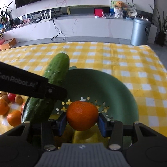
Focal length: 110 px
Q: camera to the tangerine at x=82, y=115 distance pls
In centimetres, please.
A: 12.2 cm
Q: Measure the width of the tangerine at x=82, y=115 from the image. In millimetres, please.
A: 39 mm
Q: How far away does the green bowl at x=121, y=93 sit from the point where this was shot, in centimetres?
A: 20.7 cm
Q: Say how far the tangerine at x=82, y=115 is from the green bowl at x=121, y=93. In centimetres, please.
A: 11.6 cm
